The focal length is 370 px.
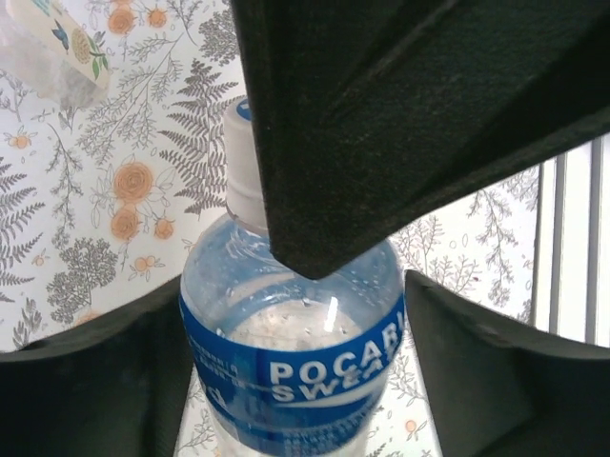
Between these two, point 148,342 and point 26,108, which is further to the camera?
point 26,108

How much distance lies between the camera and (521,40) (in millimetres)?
46

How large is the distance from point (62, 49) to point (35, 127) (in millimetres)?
110

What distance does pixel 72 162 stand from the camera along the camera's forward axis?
368 mm

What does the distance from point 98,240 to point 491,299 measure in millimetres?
361

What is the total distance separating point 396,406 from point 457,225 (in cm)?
16.4

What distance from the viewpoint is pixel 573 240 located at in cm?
31.8

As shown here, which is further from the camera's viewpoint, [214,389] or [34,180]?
[34,180]

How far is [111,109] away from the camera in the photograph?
37.2 cm

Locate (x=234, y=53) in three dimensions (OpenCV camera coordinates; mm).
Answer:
(-66, -175, 370)

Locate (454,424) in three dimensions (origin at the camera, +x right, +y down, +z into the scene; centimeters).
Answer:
(4.0, 5.1, 9.6)

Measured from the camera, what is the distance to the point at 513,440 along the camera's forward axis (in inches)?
2.79

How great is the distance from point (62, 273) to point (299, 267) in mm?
356

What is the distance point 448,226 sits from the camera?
32.8 centimetres

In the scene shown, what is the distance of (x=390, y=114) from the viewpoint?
0.176 feet

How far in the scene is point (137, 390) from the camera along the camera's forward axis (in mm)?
77

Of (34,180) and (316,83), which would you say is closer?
(316,83)

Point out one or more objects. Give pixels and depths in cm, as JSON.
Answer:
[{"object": "blue-labelled bottle", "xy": [291, 352], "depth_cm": 7.6}]
